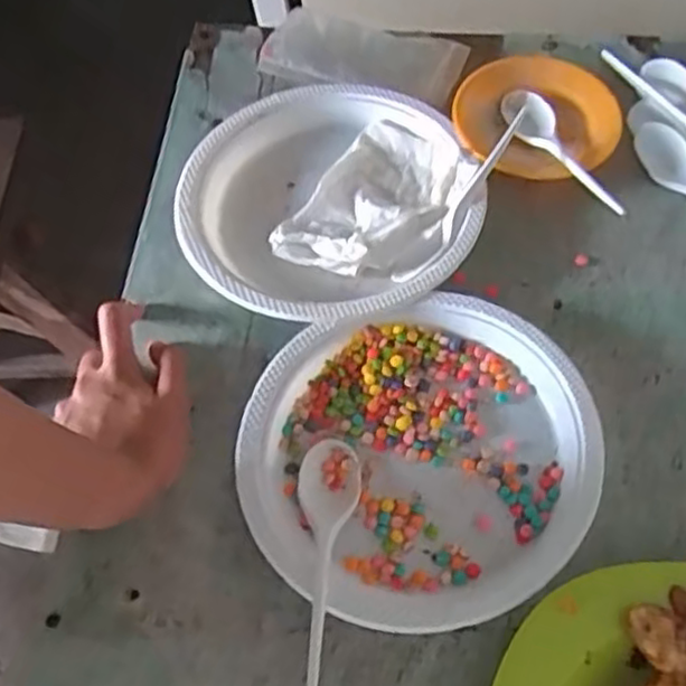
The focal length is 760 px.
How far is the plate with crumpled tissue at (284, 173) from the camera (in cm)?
52.9
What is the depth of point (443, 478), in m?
0.439
